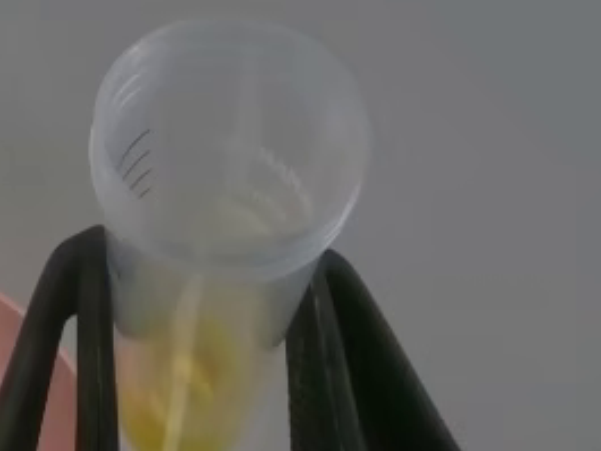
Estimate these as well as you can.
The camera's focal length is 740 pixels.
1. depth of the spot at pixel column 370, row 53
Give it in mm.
280 mm from the camera.
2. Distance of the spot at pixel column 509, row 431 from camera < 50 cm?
Yes.
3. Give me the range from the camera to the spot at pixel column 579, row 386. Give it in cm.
It's about 32.9 cm away.
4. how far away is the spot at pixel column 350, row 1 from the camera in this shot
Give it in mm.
273 mm, roughly.
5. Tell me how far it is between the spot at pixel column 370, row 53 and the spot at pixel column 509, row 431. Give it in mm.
approx 178 mm
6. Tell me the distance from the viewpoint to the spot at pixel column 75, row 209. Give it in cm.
The depth is 32.0 cm.
